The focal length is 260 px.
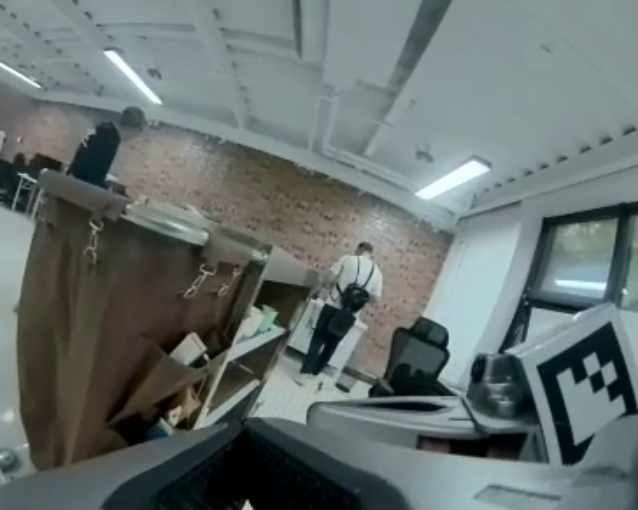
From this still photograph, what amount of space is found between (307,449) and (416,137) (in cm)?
318.8

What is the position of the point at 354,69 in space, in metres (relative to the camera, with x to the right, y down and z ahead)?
(0.325, -1.317, 1.779)

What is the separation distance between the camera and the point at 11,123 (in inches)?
107.07

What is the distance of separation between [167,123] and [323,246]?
118.98 inches

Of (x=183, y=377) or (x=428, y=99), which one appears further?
(x=428, y=99)

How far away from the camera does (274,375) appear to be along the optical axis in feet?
7.484

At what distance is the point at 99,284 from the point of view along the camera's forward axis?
250 mm

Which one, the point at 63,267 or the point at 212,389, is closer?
the point at 63,267

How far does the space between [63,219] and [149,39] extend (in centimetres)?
338.9

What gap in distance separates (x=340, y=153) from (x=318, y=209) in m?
0.767

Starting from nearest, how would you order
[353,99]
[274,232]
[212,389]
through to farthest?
[212,389]
[353,99]
[274,232]

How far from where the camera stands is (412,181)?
3497mm

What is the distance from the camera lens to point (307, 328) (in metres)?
3.006

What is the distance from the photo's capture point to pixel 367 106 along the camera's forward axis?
2574 mm

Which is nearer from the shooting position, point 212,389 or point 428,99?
point 212,389

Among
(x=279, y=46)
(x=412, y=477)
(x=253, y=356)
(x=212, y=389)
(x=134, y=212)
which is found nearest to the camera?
(x=412, y=477)

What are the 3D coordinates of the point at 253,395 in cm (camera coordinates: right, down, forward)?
(-29.2, 69.6, 117.5)

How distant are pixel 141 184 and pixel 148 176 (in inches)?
6.77

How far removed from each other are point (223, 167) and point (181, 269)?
11.785 ft

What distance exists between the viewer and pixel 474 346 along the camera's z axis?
256.6 cm

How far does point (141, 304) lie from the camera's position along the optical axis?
0.275 meters

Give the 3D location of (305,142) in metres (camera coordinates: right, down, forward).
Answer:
(-0.126, -1.533, 3.571)

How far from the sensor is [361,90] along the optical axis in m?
2.373
